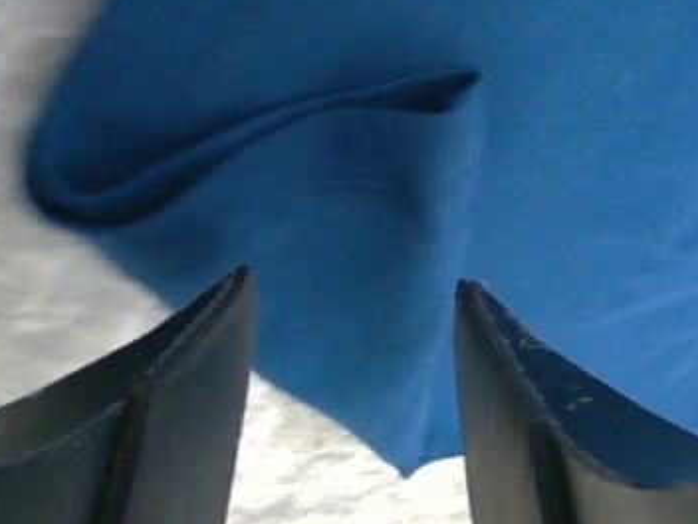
Operator: I want the depth gap: how far behind the point at <508, 471> is the point at <155, 296> (cm)? A rough figure will do. Just the number.
Robot: 9
Operator: Checking: how far is the point at <635, 48> from my camera right now (cm)? A rough figure will do. Just the number.
Robot: 17
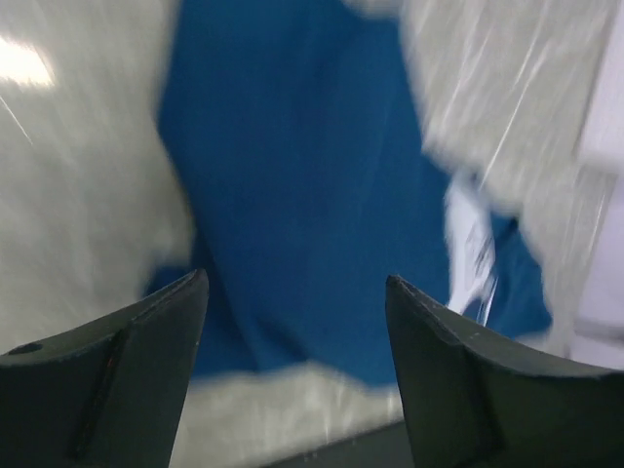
Operator: I want the depth gap: how far behind the point at <19, 51> is the point at <86, 298> (cm)? A rough figure will do. Just the number.
Robot: 4
Operator: Checking: how far is the point at <100, 358> from my camera right now (cm)? A rough figure will do. Just the number.
Robot: 8
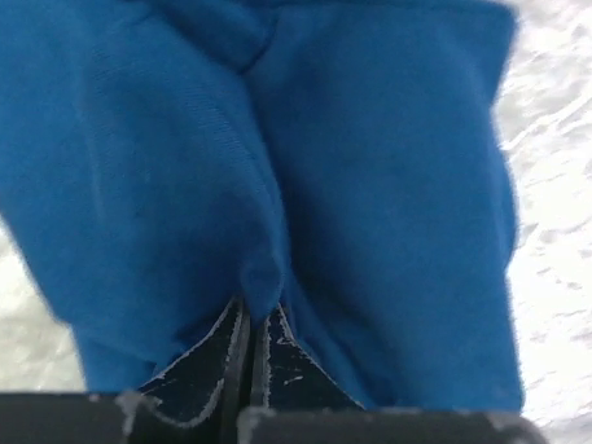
Operator: Checking: how far is the point at <3, 332> from my camera right now (cm)? A rough figure will do. Just the number.
Robot: 18
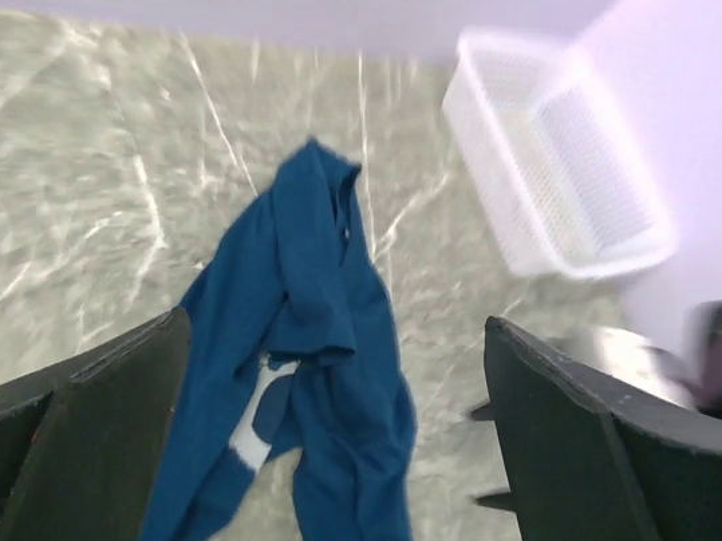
Operator: Checking: how far is the point at <669, 481> from my camera right now (cm)? A rough figure will do. Just the number.
Robot: 6
